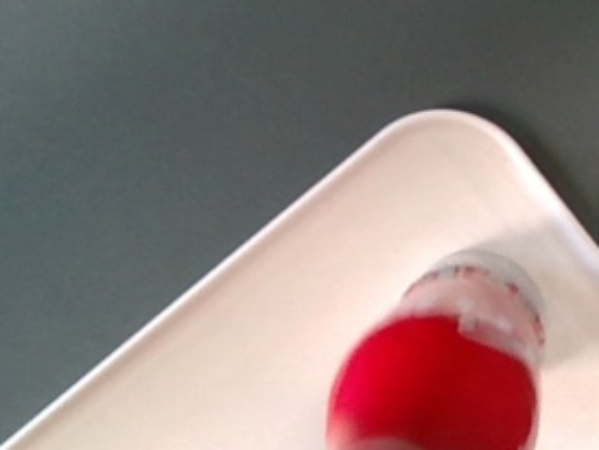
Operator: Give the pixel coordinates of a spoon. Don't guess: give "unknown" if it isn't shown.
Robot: unknown
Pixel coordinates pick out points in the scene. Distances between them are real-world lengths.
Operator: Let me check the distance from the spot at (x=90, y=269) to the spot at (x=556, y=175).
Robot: around 18cm
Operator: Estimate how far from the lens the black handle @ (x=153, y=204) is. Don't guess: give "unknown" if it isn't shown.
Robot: unknown
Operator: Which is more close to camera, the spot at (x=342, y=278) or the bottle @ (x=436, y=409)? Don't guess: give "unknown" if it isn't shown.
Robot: the bottle @ (x=436, y=409)
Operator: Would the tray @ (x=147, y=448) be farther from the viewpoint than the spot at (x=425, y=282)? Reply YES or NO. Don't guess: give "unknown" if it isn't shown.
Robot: YES
